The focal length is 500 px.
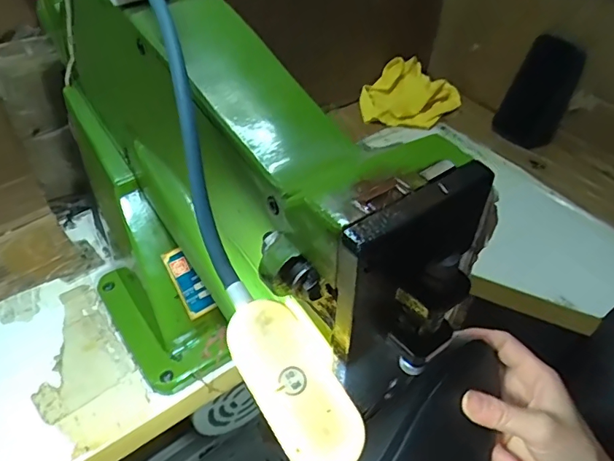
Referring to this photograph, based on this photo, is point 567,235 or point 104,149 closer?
point 104,149

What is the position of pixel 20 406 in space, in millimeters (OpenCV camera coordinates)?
(-284, 175, 492)

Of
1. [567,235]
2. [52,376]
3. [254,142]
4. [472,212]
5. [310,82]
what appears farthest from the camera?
[310,82]

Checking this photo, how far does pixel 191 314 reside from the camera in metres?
0.50

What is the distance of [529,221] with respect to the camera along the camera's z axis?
871 mm

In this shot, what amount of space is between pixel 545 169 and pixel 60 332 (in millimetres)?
718

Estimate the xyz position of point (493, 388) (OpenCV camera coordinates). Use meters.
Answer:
(0.148, 0.125, 0.394)

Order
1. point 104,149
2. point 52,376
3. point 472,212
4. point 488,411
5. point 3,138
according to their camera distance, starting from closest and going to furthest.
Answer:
point 472,212 < point 488,411 < point 104,149 < point 52,376 < point 3,138

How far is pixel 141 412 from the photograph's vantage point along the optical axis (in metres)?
0.49

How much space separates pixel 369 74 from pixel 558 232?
1.397 ft

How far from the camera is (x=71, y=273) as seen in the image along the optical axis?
0.61 m

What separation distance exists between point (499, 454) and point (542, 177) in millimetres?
520

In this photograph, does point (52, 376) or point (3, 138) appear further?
point (3, 138)

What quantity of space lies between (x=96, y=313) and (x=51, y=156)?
22.5cm

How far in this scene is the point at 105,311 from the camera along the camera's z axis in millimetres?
576

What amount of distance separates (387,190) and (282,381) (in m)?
0.09

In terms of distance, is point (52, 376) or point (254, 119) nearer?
point (254, 119)

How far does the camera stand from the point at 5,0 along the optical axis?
0.55 metres

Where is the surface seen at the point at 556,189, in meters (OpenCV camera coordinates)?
(0.377, -0.062, 0.749)

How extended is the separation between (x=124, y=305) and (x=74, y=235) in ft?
0.53

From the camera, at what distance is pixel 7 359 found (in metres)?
0.53

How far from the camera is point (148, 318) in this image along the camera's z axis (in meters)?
0.54

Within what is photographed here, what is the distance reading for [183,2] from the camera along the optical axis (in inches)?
12.28
